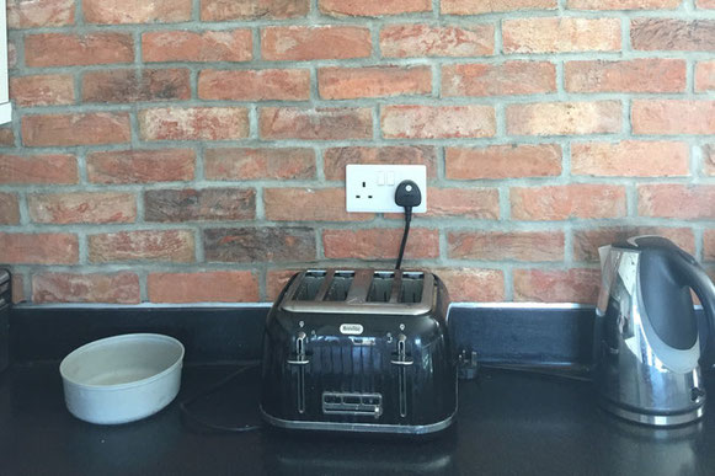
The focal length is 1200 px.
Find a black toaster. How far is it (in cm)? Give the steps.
Location: (359, 353)
Opposite edges: (263, 356), (453, 353)
Apparent span = √((453 − 263)² + (356 − 353)²) = 190 px
True span ≈ 27.9 cm
Distance from the camera = focal length × true span / apparent span = 1200 × 27.9 / 190 = 176.2 cm
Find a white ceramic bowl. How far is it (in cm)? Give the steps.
Location: (122, 378)
Opposite edges: (64, 394), (182, 359)
Apparent span = √((182 − 64)² + (394 − 359)²) = 123 px
True span ≈ 20.0 cm
Distance from the camera = focal length × true span / apparent span = 1200 × 20.0 / 123 = 195.1 cm
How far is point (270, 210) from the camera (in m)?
2.048
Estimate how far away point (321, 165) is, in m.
2.026
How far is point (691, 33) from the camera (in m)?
1.936
